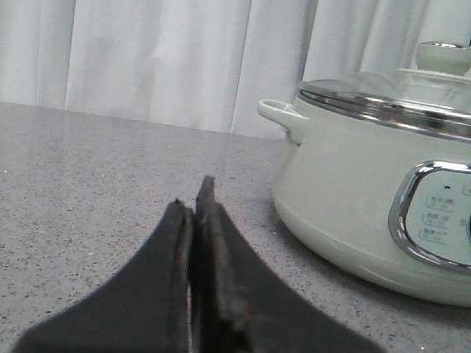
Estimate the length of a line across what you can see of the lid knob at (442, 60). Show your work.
Real size ≈ 2.5 cm
Opposite edges: (441, 71), (445, 42)
Size in the image = √((445 - 441)² + (71 - 42)²) = 29 px
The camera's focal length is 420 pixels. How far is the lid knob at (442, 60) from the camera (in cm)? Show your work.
Depth = focal length · real size / size in the image = 420 · 2.5 / 29 = 36.2 cm
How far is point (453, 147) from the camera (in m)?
0.279
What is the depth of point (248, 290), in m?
0.073
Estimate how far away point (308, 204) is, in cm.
34.6
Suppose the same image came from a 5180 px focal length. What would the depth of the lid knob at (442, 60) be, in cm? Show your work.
Depth = focal length · real size / size in the image = 5180 · 2.5 / 29 = 446.6 cm
